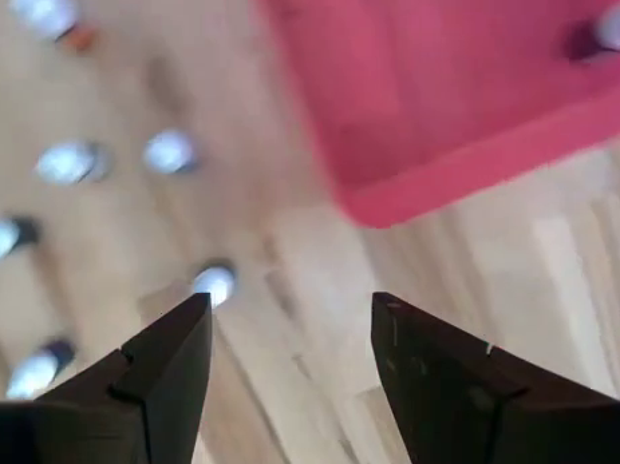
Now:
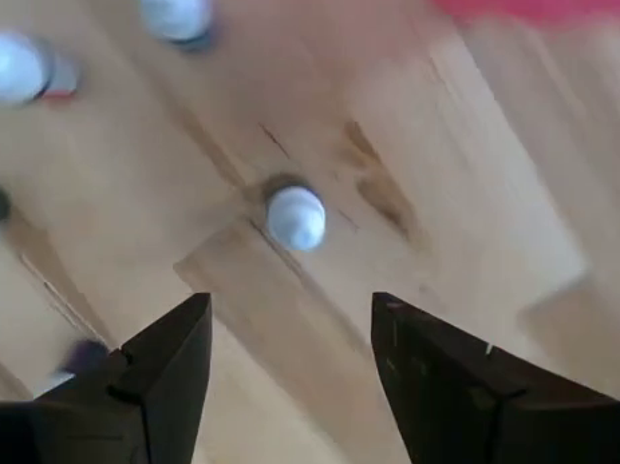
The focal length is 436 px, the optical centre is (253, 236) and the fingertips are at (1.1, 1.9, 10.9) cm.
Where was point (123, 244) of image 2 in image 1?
[107, 278]
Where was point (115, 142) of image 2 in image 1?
[119, 215]
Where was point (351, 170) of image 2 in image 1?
[262, 267]
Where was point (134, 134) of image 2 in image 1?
[132, 213]
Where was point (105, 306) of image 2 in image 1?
[81, 317]
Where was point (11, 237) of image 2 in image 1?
[36, 256]
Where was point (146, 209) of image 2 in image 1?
[128, 259]
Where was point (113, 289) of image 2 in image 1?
[90, 307]
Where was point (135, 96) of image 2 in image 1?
[139, 191]
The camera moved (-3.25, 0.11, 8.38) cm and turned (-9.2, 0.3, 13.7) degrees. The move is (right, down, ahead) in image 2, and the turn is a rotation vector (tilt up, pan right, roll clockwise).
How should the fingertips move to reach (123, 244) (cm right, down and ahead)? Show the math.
Match in image 1: (107, 278)
Lens distortion: small, but the parallax is too slight for a reliable depth
Depth ~ 16.6 cm
Right of the camera = (x - centre x) * depth / focal length = (123 - 253) * 16.6 / 436 = -4.9 cm
Down from the camera = (y - centre y) * depth / focal length = (244 - 236) * 16.6 / 436 = 0.3 cm
From the fingertips = (right, down, depth) - fingertips = (-4.9, 0.3, 16.6) - (1.1, 1.9, 10.9) = (-6.0, -1.6, 5.7) cm
Would closing now pinch that exact spot? no
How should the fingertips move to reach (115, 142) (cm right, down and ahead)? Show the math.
Match in image 1: (119, 215)
Lens distortion: small
Corrected for the turn = (119, 215) rotated by (9.2, -0.3, -13.7) degrees = (105, 178)
Parallax in y = 178 - 142 = 36 px
Pixels from centre = 178 - 236 = -58 px
Depth = (focal length * move down - pixels from centre * move ahead) / parallax = (436 * 0.11 - (-58) * 8.38) / 36 = (47.96 - (-486.04)) / 36 = 534 / 36 = 14.8 cm
Right of the camera = (x - centre x) * depth / focal length = (115 - 253) * 14.8 / 436 = -4.7 cm
Down from the camera = (y - centre y) * depth / focal length = (142 - 236) * 14.8 / 436 = -3.2 cm
From the fingertips = (right, down, depth) - fingertips = (-4.7, -3.2, 14.8) - (1.1, 1.9, 10.9) = (-5.8, -5.1, 3.9) cm
Would closing now pinch that exact spot? no
